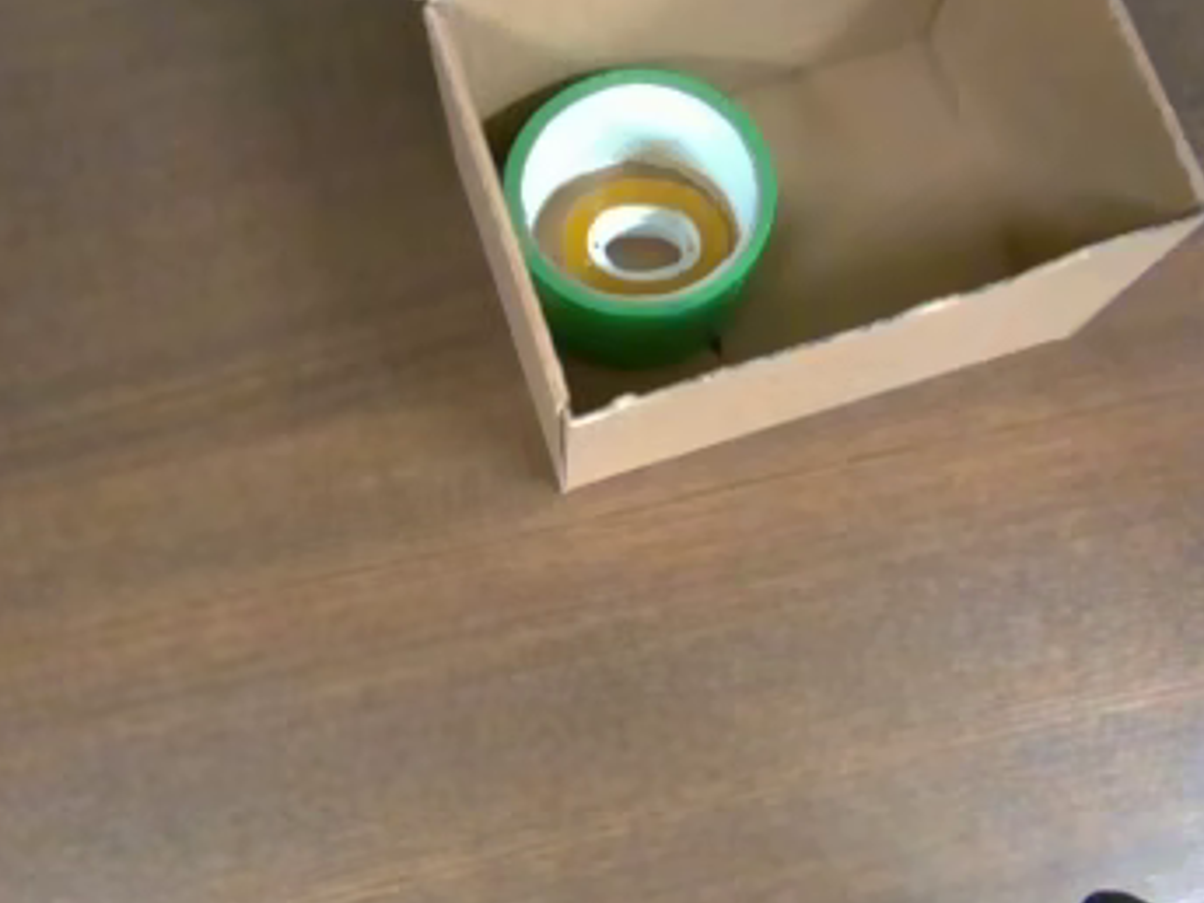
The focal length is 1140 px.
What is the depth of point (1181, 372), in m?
0.406
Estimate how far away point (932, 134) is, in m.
0.428
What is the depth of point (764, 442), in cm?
41.1
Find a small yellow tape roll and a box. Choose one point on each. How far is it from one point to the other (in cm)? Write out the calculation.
Small yellow tape roll: pixel (624, 194), depth ≈ 41.2 cm
Box: pixel (918, 40), depth ≈ 43.8 cm
Offset in the image plane ≈ 13.5 cm
Depth offset = 43.8 - 41.2 = 2.6 cm
Distance = √(offset in the image plane² + depth offset²) = √(13.5² + 2.6²) = 13.7 cm
